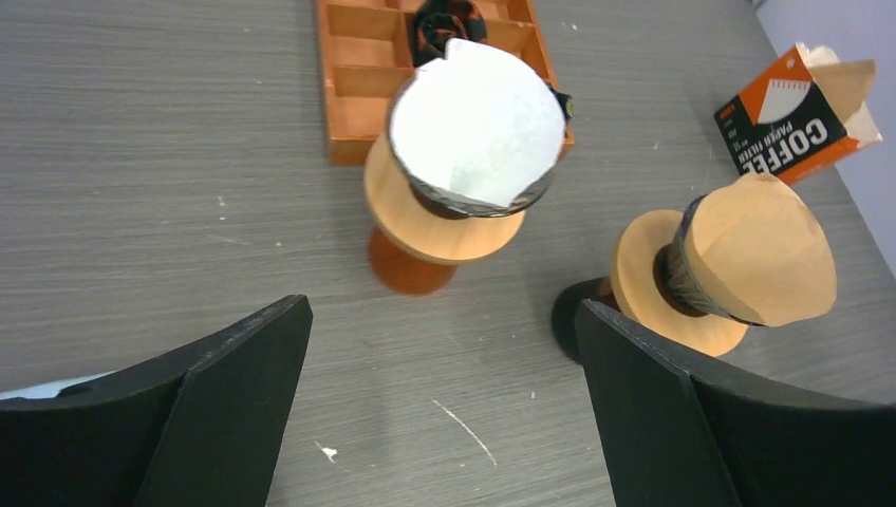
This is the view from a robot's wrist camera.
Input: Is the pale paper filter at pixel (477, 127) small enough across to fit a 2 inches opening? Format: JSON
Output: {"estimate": false}
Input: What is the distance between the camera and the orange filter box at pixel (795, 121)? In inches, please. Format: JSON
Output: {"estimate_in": 21.7}
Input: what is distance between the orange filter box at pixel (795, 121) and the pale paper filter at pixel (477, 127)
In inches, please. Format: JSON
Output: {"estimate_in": 20.0}
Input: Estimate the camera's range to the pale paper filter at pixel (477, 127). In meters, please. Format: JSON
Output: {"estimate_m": 0.260}
